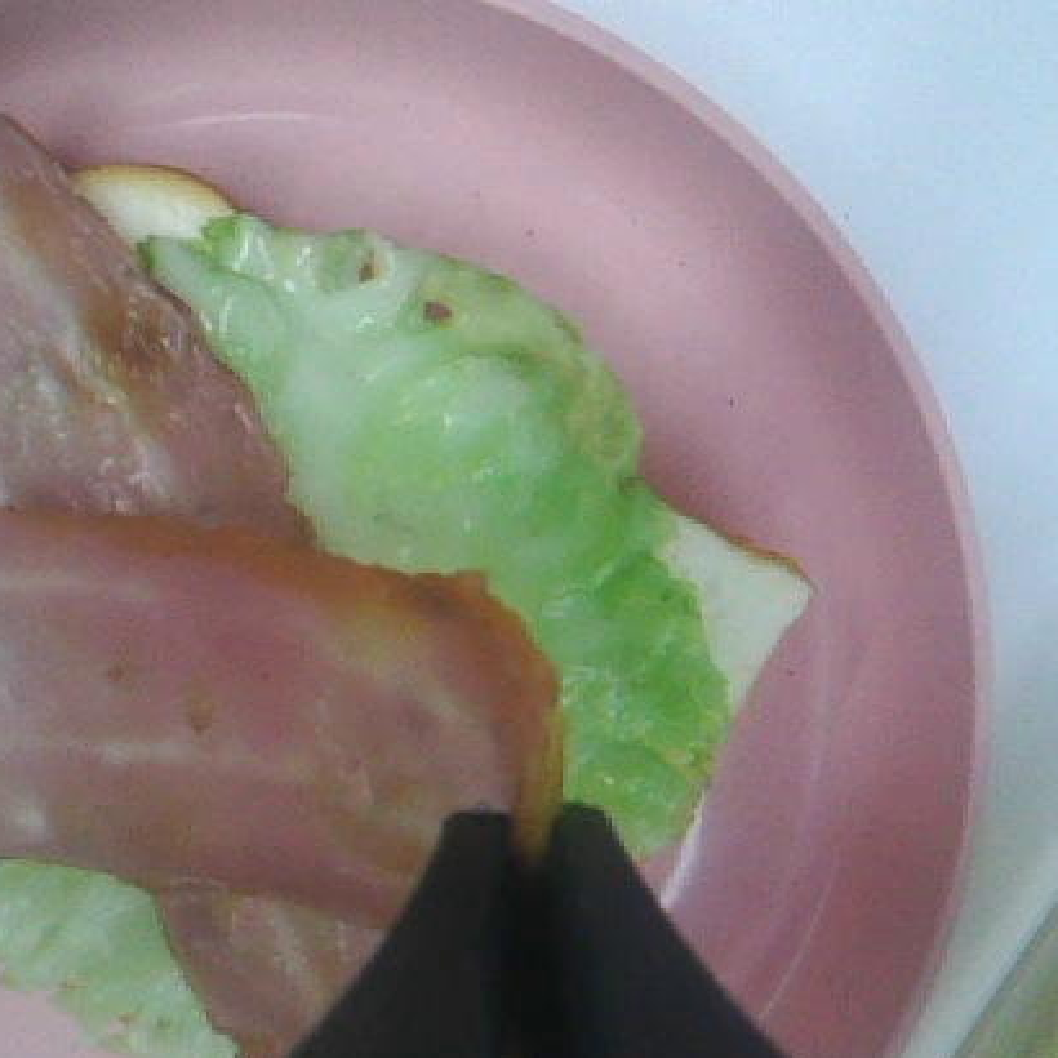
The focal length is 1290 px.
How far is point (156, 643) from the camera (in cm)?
14.1
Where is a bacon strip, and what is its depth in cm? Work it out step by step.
Pixel: (156, 703)
Edges: (89, 865), (143, 519)
Size in the image = sqrt((143 - 89)**2 + (865 - 519)**2) = 350 px
Real size ~ 3.9 cm
Depth = focal length * real size / size in the image = 1290 * 3.9 / 350 = 14.4 cm
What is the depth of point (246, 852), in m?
0.141
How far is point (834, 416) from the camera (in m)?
0.205
